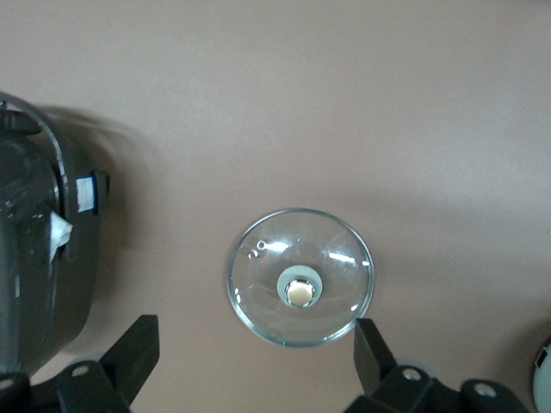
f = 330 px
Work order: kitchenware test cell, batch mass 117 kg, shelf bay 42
Q1. From where this photo was taken, how far away is the point at column 135, row 13?
A1. 50.0 cm

Q2. Where along the depth axis is the lid @ column 259, row 284, counting from the camera?
A2. 56.0 cm

Q3. Give me the range from the camera to the point at column 160, row 31.
A3. 50.3 cm

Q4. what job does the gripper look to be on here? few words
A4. Probably picking up a glass lid

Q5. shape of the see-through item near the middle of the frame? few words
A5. Round, like a disc

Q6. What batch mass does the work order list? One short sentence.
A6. The listed batch mass is 117 kg.

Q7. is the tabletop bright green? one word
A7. No

Q8. How far apart, point to point, are the point at column 269, row 146 and the lid @ column 259, row 284?
A8. 22.8 cm

